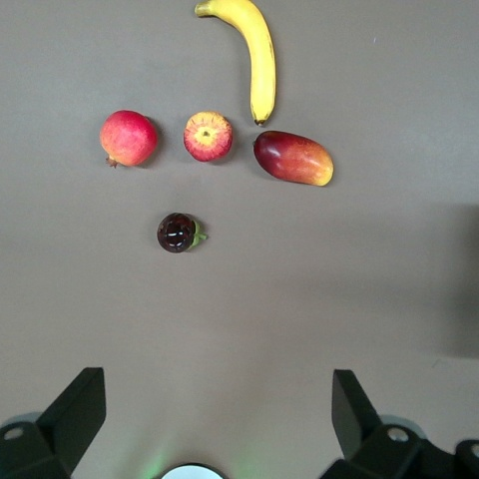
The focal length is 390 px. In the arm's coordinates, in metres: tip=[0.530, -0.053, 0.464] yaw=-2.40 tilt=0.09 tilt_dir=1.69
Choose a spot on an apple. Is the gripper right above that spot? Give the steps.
Apple: pixel (208, 138)
Where the gripper would land: (252, 234)
Gap right in the picture ≈ -0.057 m
Gap up in the picture ≈ 0.146 m
Picture right, in the arm's axes = (cos(yaw), sin(yaw)) = (cos(-2.40), sin(-2.40)) = (-0.737, -0.675)
Picture up, in the arm's axes = (-sin(yaw), cos(yaw)) = (0.675, -0.737)
Move = gap right × picture right + gap up × picture up = -0.057 × (-0.737, -0.675) + 0.146 × (0.675, -0.737) = (0.141, -0.069) m
New position = tip + move = (0.530, -0.053) + (0.141, -0.069) = (0.671, -0.122) m
Length of the move = √(0.141² + (-0.069)²) = 0.157 m
Lined up (within 0.02 m)? 0.157 ≥ 0.02, so no
